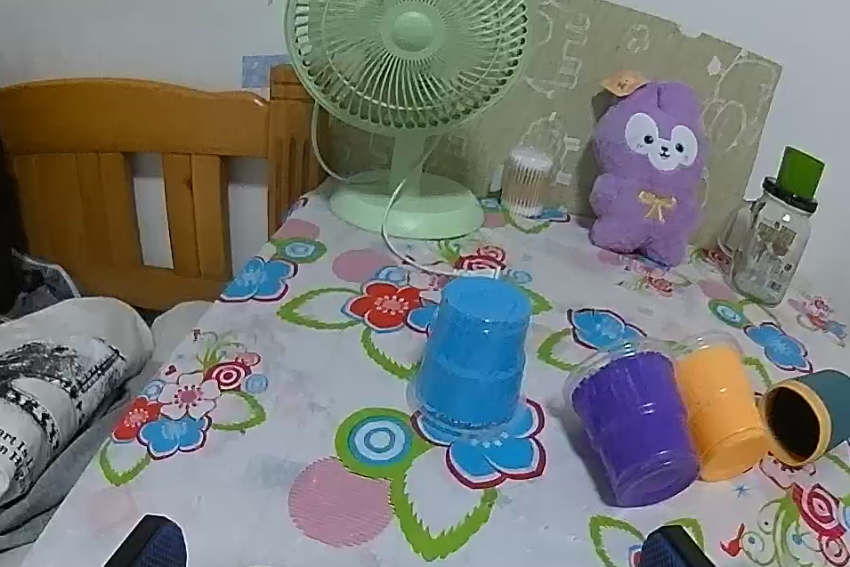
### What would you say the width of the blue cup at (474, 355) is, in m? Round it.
0.06 meters.

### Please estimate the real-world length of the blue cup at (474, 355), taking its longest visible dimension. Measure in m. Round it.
0.09 meters.

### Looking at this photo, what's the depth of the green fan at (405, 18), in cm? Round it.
38 centimeters.

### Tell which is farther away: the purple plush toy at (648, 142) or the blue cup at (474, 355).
The purple plush toy.

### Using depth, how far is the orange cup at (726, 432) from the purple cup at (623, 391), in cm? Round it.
8 centimeters.

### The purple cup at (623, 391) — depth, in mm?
296 millimeters.

